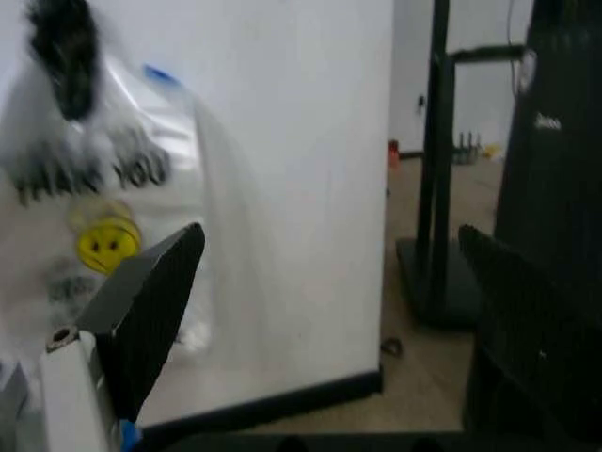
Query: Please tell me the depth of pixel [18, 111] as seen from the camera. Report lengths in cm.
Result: 40cm
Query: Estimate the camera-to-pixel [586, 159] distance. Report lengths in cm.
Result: 38cm
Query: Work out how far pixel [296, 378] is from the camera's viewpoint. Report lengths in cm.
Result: 66cm
